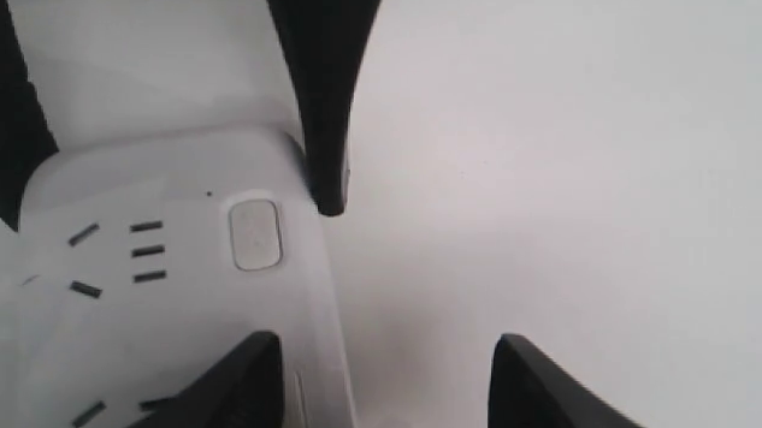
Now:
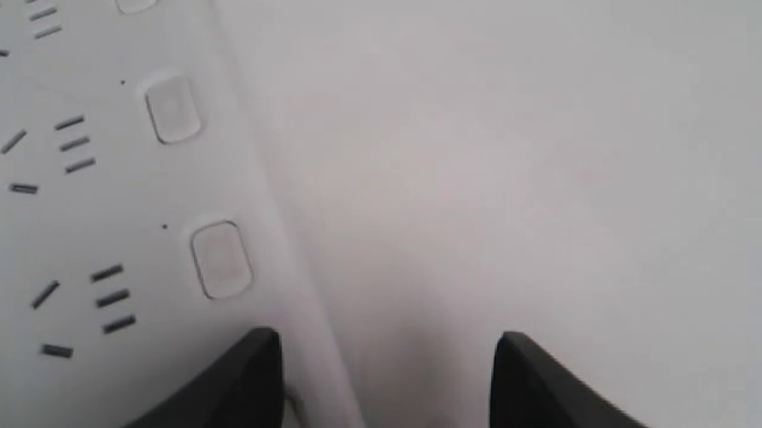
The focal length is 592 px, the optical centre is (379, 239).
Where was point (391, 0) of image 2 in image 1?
hidden
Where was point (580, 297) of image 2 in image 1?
out of view
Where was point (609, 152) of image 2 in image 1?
out of view
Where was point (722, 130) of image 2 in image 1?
out of view
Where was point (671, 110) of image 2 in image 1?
out of view
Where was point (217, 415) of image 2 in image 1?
on the gripper
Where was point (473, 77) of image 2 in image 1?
out of view
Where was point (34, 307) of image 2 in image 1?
out of view
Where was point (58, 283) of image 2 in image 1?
out of view
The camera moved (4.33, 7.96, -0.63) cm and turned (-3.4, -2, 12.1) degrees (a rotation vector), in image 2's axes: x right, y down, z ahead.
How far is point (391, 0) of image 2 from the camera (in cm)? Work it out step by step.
Same point in image 1: hidden, so can't triangulate
Depth ≈ 16.9 cm
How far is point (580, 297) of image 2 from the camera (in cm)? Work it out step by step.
Same point in image 1: out of view, so can't triangulate
Depth ≈ 14.4 cm
